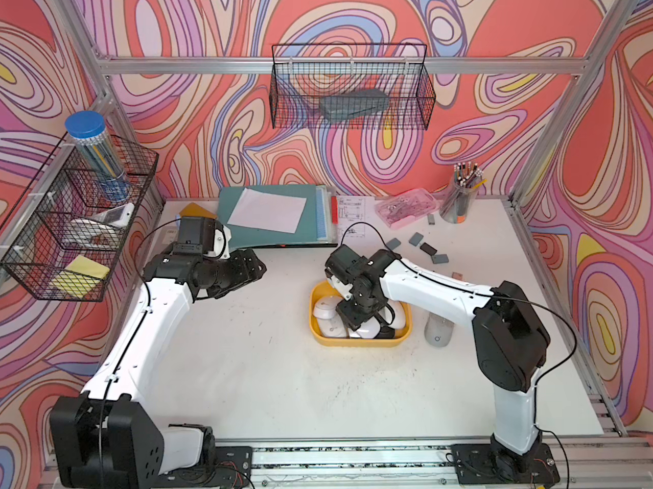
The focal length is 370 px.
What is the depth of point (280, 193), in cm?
119.7
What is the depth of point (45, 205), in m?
0.708
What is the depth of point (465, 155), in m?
1.151
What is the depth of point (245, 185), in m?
1.217
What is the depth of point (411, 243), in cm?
111.3
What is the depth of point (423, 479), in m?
0.742
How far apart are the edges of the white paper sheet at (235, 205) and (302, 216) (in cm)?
21.5
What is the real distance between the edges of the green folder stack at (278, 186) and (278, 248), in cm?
22.6
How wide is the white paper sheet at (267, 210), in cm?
13.8
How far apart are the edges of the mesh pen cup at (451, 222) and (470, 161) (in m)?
0.194
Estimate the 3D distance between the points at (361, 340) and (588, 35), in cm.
89.3
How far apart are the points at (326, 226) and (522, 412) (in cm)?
69.1
